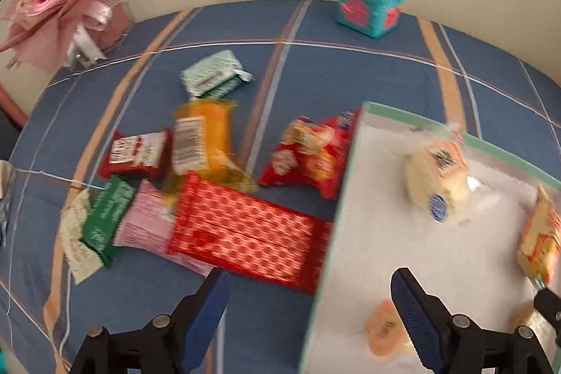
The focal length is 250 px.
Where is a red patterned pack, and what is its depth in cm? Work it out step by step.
Location: (245, 231)
Opposite edges: (238, 273), (260, 199)
Size in the image = sqrt((260 - 238)^2 + (273 - 199)^2) = 77 px
Real size: about 5.5 cm
Depth = focal length * real size / size in the image = 250 * 5.5 / 77 = 17.9 cm
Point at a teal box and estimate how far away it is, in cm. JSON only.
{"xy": [369, 4], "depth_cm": 23.3}
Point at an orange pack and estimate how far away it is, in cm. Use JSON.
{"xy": [205, 142], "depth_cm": 16.9}
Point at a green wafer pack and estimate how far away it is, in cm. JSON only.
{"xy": [213, 75], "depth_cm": 22.0}
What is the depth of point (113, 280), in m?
0.176
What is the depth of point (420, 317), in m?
0.075
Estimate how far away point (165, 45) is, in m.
0.280
